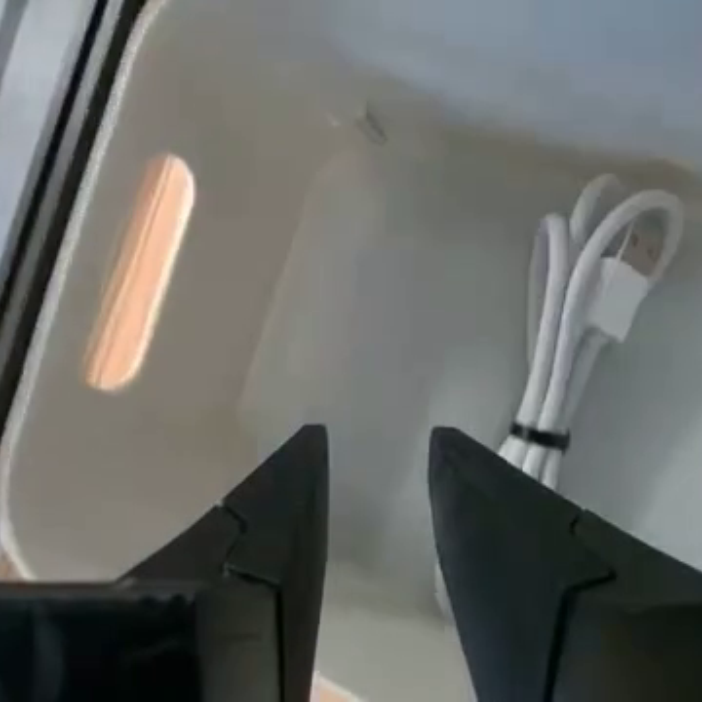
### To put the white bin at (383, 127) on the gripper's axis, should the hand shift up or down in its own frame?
up

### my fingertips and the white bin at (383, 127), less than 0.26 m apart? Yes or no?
yes

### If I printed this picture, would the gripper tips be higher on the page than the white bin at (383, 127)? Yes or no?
no

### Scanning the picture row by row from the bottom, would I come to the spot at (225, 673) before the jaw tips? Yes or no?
yes

